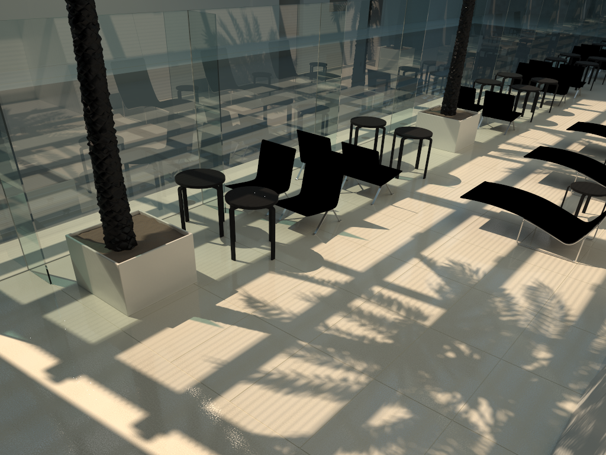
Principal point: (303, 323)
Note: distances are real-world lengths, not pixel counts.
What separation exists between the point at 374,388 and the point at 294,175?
572 centimetres

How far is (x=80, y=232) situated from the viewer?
588cm

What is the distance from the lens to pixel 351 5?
29.8 feet

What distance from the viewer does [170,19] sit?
6530 millimetres

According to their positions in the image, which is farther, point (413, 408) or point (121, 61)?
point (121, 61)

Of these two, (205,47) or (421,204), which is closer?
(205,47)

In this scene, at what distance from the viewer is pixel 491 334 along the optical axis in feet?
18.5

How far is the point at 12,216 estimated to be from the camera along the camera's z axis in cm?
594

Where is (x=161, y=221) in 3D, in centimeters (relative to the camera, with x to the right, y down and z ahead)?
(-169, -122, 617)

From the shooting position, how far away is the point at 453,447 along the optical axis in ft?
14.2

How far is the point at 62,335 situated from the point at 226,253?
2401 mm

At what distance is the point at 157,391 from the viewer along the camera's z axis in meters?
4.73

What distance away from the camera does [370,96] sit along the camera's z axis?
10.7 m

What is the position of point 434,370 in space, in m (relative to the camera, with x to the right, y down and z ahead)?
(1.30, 0.47, 5.12)

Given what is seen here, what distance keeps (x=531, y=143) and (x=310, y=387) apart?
9746mm

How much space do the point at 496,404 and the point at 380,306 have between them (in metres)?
1.80

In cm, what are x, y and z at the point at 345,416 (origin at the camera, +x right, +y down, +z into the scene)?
(37, 82, 457)

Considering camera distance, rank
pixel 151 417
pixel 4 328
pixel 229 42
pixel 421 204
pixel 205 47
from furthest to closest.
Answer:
pixel 421 204
pixel 229 42
pixel 205 47
pixel 4 328
pixel 151 417

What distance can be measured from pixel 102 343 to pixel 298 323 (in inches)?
80.8

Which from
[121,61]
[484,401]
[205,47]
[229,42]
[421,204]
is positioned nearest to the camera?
[484,401]

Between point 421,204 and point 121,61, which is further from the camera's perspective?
point 421,204

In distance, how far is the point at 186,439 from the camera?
428 cm

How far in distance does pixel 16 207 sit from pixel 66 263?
3.19 feet
